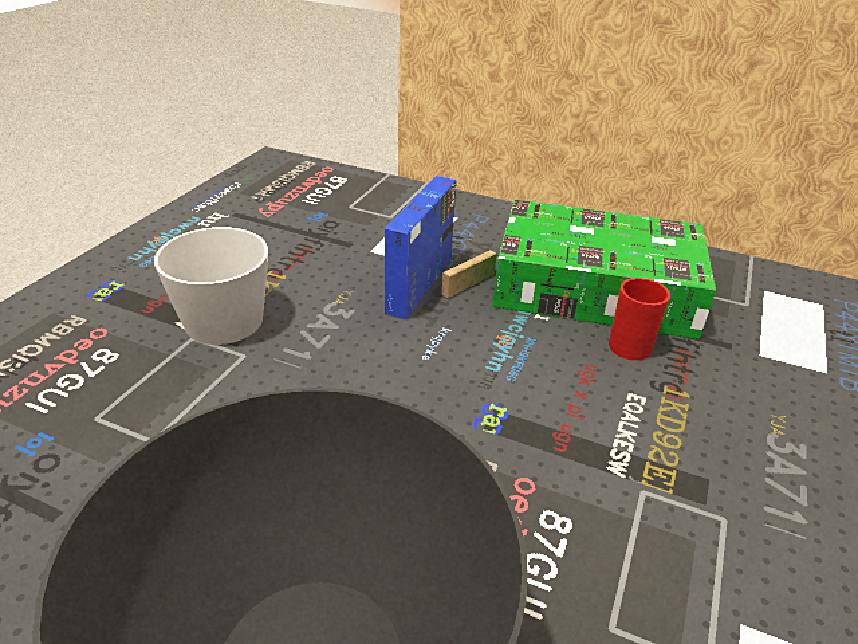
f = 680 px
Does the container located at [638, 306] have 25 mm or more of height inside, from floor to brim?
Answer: yes
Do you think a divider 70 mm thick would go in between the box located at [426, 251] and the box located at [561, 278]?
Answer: no
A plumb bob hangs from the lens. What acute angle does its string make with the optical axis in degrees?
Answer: 53
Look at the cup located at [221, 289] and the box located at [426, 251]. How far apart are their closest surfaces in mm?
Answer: 75
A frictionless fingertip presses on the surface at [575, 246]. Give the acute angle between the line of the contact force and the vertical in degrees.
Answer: 0
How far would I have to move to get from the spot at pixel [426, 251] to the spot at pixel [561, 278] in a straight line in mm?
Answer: 95
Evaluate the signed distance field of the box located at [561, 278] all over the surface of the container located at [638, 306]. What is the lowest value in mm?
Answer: 5
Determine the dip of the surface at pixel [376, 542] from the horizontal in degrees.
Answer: 50
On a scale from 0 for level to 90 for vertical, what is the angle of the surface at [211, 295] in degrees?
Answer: 82
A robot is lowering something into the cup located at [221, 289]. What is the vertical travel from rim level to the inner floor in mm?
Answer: 50
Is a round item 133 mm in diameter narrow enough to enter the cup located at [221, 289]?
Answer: no
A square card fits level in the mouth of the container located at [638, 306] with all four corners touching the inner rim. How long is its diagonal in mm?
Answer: 27
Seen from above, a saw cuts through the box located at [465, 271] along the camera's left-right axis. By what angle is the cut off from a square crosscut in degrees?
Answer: 45
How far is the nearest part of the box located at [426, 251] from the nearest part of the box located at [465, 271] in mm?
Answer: 11
